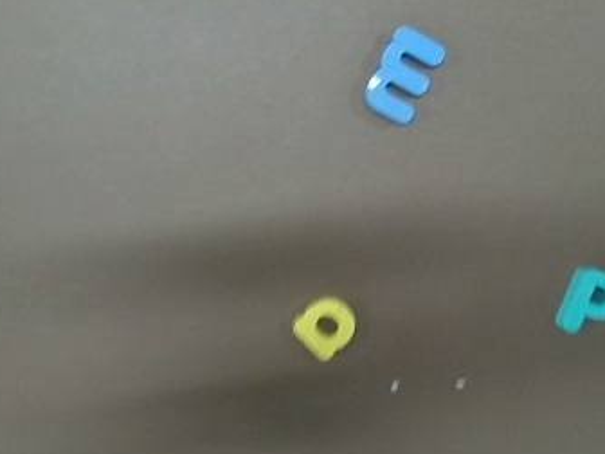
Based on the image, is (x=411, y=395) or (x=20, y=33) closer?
(x=20, y=33)

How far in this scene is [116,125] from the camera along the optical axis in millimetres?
303

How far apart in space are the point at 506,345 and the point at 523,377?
19mm

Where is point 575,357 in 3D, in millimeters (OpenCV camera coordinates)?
(133, 64, 342)

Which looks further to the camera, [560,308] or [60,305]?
[560,308]

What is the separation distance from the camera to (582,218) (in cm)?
33.2

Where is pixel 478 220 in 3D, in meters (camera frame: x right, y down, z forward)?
(0.080, -0.002, 0.327)

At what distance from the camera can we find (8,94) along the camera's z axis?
296 millimetres

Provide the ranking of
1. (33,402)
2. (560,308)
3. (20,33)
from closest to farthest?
(20,33) < (33,402) < (560,308)

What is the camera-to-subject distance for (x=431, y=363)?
33.4cm

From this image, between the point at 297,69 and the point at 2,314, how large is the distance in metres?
0.17

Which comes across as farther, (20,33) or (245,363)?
(245,363)

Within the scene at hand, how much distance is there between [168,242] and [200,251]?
0.049ft

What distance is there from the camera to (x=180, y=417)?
1.064 feet

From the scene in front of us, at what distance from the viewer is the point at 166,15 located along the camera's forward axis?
0.982ft

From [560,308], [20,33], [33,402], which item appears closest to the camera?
[20,33]

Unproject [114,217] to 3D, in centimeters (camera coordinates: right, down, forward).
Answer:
(-8.4, -0.4, 30.8)

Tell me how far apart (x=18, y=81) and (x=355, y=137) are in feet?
0.48

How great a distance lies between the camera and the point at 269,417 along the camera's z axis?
329mm

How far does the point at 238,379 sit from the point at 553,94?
0.633 ft

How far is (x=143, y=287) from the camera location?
0.31 meters

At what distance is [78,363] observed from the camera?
1.034 ft

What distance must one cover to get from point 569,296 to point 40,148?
251 mm
